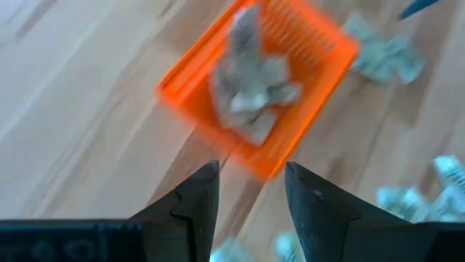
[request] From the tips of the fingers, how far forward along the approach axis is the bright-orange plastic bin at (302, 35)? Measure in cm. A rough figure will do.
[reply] 16 centimeters more.
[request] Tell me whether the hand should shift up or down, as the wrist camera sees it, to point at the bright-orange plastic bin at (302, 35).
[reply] Camera frame says up.
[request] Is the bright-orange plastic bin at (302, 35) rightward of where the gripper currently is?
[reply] Yes.
